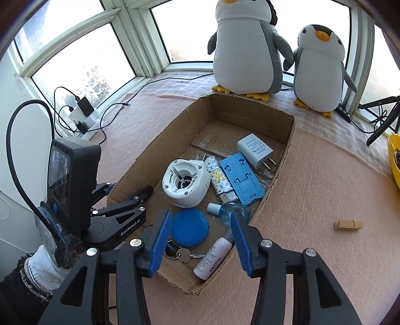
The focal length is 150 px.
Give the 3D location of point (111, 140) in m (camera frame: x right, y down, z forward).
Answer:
(-0.242, -0.091, 0.361)

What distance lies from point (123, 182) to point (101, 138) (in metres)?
0.277

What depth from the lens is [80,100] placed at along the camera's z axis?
0.344 m

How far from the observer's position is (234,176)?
0.216 m

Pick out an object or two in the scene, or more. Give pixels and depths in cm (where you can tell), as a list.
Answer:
- cardboard box [288, 139]
- keys [182, 255]: 17.8 cm
- pink cloth [346, 262]
- blue lid [190, 229]: 18.3 cm
- white bottle [212, 257]: 15.4 cm

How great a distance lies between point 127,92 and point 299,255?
66.9 centimetres

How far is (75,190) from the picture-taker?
0.308ft

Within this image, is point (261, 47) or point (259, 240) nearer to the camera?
point (259, 240)

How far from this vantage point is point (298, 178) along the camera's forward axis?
20.5 centimetres

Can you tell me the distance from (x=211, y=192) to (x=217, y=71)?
0.298 m

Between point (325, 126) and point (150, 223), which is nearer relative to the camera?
point (150, 223)

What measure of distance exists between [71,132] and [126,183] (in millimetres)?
405

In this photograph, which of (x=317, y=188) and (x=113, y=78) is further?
(x=113, y=78)

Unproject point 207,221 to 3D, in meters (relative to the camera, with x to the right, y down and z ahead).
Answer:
(0.008, 0.059, 0.186)

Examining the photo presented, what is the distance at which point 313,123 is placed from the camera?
0.832 feet

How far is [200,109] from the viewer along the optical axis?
0.873 feet

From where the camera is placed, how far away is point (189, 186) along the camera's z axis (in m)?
0.182

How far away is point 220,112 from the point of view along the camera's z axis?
0.280 metres
